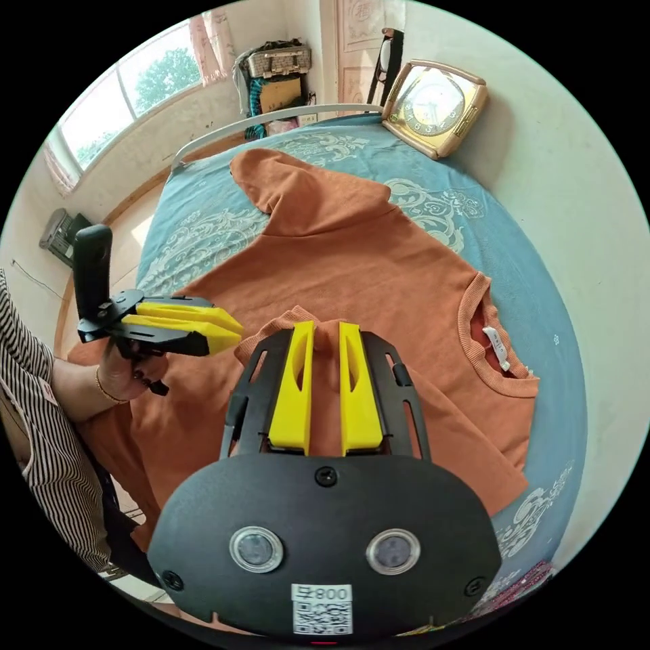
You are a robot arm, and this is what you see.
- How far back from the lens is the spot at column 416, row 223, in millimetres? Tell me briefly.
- Maybe 367 millimetres.
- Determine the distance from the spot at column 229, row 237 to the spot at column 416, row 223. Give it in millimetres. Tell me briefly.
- Estimated: 427 millimetres.
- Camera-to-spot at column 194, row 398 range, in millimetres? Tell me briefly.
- Depth: 268 millimetres.
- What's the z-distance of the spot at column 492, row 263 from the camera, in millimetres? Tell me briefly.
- Close to 326 millimetres.
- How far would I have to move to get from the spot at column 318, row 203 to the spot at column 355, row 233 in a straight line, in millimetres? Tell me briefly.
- The distance is about 111 millimetres.
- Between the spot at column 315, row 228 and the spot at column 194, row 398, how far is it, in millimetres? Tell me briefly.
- Approximately 375 millimetres.
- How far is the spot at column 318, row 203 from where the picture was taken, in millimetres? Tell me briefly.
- About 347 millimetres.
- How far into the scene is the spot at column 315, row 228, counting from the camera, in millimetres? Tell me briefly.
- I'd say 325 millimetres.
